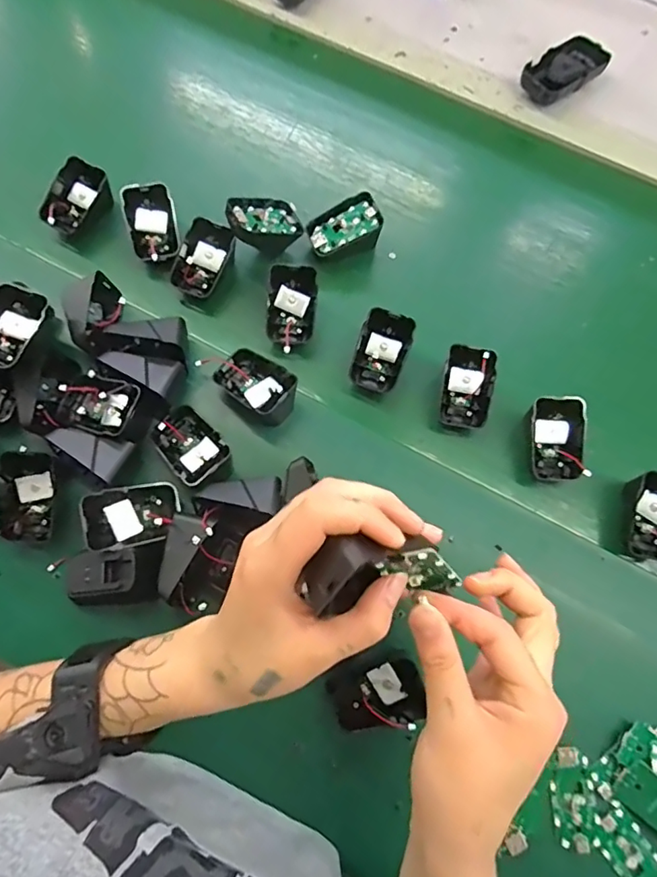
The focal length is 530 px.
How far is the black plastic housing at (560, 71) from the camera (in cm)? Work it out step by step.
Endpoints: (527, 94), (600, 44)
Physical size ≈ 10.0 cm
Size in the image = sqrt((600 - 527)^2 + (94 - 44)^2) = 88 px
Depth = focal length * physical size / size in the image = 530 * 10.0 / 88 = 60.2 cm
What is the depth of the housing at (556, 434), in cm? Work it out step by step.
Endpoints: (560, 397), (560, 481)
Physical size ≈ 7.2 cm
Size in the image = 481 - 397 = 84 px
Depth = focal length * physical size / size in the image = 530 * 7.2 / 84 = 45.4 cm
